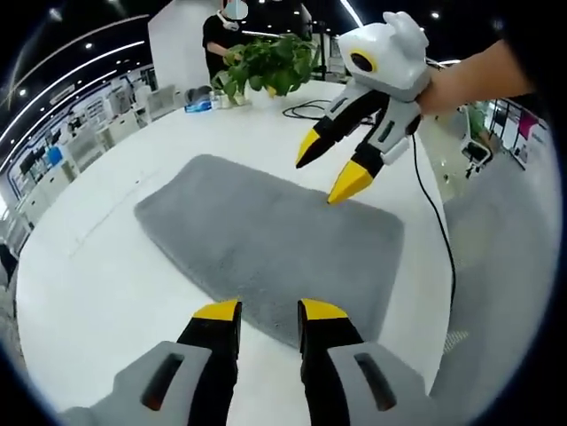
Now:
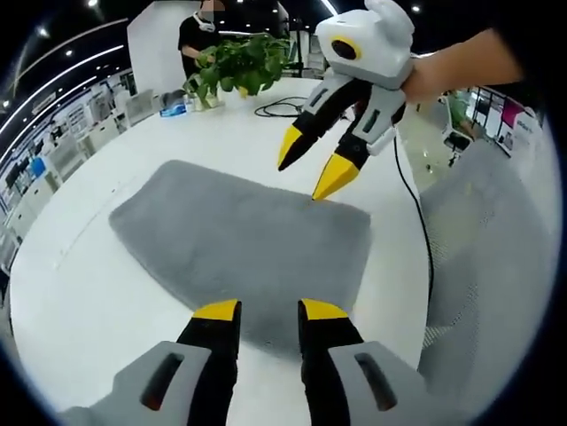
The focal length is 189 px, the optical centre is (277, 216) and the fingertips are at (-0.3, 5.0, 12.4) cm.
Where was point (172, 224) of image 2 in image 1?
[203, 218]
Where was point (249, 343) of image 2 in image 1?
[277, 338]
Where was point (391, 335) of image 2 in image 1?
[415, 339]
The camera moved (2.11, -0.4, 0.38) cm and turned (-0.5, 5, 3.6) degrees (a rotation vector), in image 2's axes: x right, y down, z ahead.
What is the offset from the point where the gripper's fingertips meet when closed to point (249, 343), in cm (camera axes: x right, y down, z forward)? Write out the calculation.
In image 1: (277, 338)
Lens distortion: too large to triangulate
Depth ~ 14.2 cm
Right of the camera ~ -2.5 cm
Down from the camera ~ 11.5 cm
Offset = (right, down, depth) - fingertips = (-2.5, 11.5, 14.2) - (-0.3, 5.0, 12.4) = (-2.2, 6.5, 1.8) cm
Would the fingertips close on that exact spot? no
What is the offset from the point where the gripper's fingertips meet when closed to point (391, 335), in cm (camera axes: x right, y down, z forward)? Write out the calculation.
In image 1: (415, 339)
Lens distortion: too large to triangulate
Depth ~ 13.4 cm
Right of the camera ~ 11.4 cm
Down from the camera ~ 11.8 cm
Offset = (right, down, depth) - fingertips = (11.4, 11.8, 13.4) - (-0.3, 5.0, 12.4) = (11.7, 6.8, 1.0) cm
Would the fingertips close on that exact spot? no
